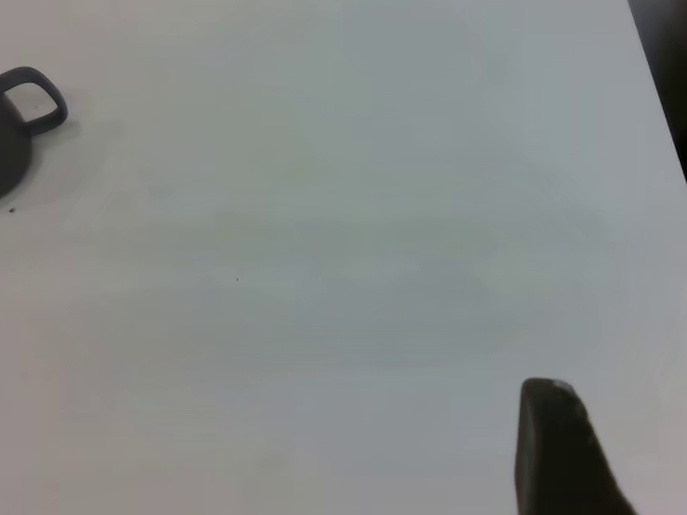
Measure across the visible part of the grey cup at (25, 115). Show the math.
Physical size ≈ 8.2 cm
Endpoints: (25, 67), (25, 176)
Size in pixels = 176 − 67 = 109 px
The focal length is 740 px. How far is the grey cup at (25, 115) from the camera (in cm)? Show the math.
Depth = focal length × physical size ÷ size in pixels = 740 × 8.2 ÷ 109 = 55.7 cm
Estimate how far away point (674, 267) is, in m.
0.524
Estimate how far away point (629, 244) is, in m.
0.534
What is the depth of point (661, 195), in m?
0.555
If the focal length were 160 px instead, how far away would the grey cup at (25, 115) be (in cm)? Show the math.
Depth = focal length × physical size ÷ size in pixels = 160 × 8.2 ÷ 109 = 12.0 cm
